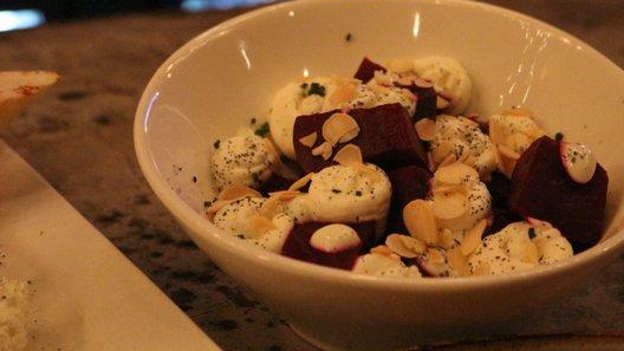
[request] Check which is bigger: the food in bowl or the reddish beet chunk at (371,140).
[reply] The food in bowl
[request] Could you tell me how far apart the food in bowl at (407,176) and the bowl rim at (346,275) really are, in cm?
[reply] Around 6.4 cm
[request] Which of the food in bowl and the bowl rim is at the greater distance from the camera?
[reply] The food in bowl
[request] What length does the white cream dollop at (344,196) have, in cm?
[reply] Around 3.1 cm
